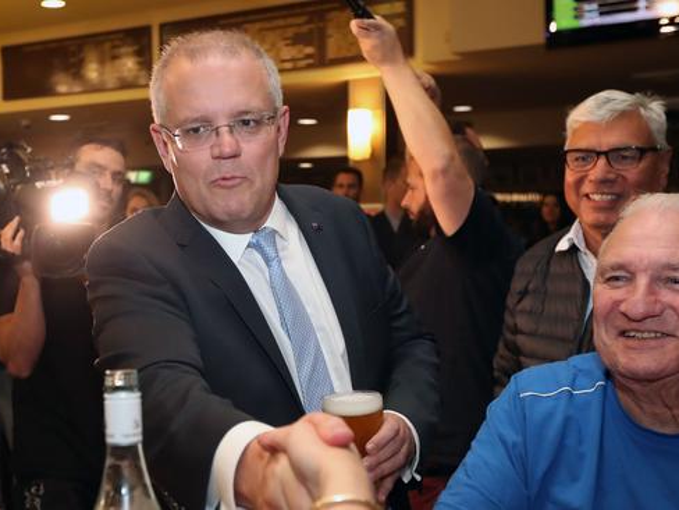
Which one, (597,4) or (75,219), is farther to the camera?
(597,4)

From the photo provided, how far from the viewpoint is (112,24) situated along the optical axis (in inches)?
296

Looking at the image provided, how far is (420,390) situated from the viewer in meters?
1.56

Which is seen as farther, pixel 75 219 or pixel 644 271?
pixel 75 219

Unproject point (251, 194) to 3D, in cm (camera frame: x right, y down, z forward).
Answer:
(-14, -9, 141)

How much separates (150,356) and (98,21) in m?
6.91

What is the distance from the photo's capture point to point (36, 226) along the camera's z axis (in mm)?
2363

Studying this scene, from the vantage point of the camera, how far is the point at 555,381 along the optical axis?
5.57 feet

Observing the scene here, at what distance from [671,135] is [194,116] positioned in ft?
27.4

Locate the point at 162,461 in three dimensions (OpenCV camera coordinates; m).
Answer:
(-0.23, 0.27, 1.15)

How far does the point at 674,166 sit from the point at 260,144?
337 inches

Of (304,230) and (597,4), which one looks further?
(597,4)

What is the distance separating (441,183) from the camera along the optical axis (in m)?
2.49

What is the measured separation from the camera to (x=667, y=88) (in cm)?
797

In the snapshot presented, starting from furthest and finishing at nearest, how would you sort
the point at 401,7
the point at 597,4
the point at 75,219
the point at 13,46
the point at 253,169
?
the point at 13,46 → the point at 401,7 → the point at 597,4 → the point at 75,219 → the point at 253,169

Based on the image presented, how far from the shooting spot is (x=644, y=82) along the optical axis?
24.7 ft

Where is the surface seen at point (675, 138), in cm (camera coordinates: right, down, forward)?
(324, -112, 891)

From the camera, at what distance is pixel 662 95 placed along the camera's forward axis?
8.37 m

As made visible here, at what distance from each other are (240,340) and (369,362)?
0.95 feet

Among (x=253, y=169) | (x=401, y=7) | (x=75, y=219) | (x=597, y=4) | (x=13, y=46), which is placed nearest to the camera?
(x=253, y=169)

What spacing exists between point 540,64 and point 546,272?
15.1 feet

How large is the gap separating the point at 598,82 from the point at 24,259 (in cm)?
600

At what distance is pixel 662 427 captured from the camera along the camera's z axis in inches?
64.1
